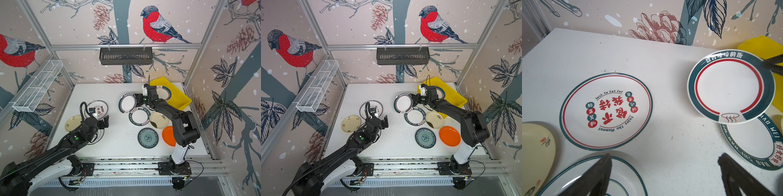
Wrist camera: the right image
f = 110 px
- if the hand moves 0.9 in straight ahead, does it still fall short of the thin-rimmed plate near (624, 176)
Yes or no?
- Yes.
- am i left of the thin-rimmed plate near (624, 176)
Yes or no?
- No.
